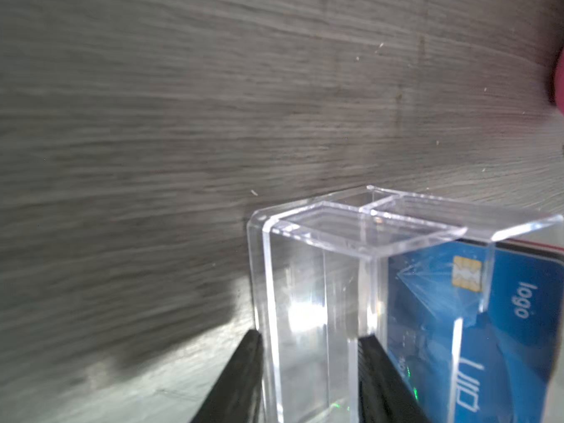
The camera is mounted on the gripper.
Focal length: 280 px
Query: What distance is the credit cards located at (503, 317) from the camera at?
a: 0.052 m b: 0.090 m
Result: b
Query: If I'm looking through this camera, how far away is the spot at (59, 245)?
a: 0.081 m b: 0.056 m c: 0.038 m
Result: a
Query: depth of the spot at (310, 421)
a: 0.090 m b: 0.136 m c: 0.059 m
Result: b
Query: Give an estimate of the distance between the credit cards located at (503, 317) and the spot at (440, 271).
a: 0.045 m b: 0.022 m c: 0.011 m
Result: b
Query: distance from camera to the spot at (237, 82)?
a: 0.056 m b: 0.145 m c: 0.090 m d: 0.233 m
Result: c
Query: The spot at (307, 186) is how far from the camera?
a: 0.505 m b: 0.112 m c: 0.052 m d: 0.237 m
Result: b
